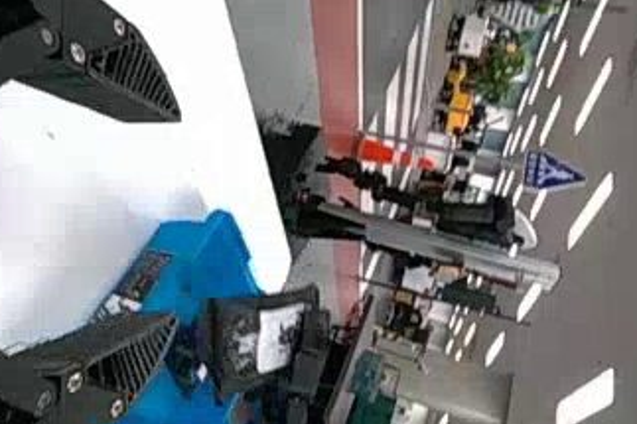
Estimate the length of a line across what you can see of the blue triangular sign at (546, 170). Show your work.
Actual span ≈ 42.4 cm
Edge pixels: (525, 170), (576, 170)
Span in pixels = 576 - 525 = 51 px
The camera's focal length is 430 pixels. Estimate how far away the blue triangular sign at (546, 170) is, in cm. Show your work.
Depth = focal length · actual span / span in pixels = 430 · 42.4 / 51 = 357.5 cm
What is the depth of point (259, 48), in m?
2.020
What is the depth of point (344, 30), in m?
3.105
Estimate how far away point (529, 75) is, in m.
11.072
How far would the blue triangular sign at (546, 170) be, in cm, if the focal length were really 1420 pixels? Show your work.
Depth = focal length · actual span / span in pixels = 1420 · 42.4 / 51 = 1180.5 cm
